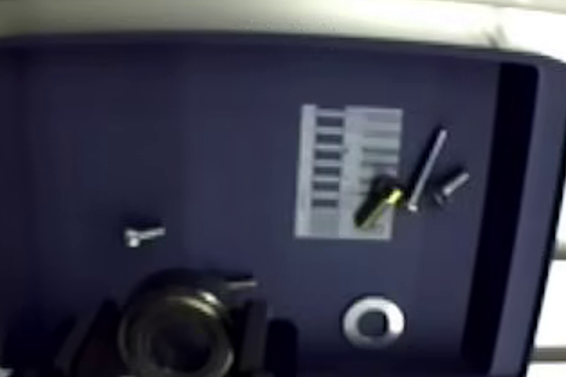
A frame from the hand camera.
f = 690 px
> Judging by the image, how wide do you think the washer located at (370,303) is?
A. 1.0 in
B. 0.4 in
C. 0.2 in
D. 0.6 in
A.
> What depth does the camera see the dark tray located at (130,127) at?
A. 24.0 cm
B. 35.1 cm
A.
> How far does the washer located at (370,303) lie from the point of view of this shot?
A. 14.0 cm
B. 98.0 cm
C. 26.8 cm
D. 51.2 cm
C.
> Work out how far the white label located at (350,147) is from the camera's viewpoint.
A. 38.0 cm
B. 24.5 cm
B.
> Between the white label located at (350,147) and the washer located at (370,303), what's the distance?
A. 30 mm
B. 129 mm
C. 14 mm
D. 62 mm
D.
